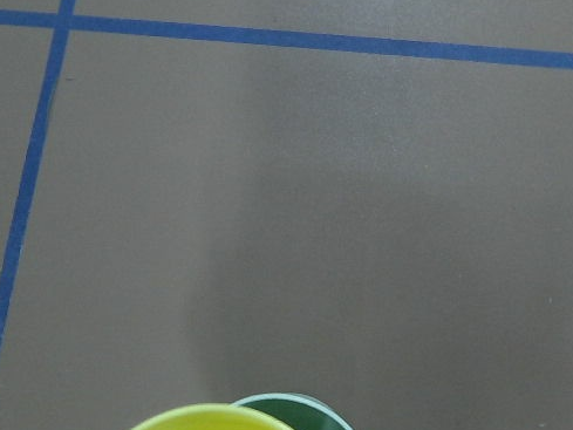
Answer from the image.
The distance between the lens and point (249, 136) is 32 cm.
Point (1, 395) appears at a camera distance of 31 cm.
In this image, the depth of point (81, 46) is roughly 35 cm.
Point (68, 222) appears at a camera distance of 32 cm.
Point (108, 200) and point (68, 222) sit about 3 cm from each other.
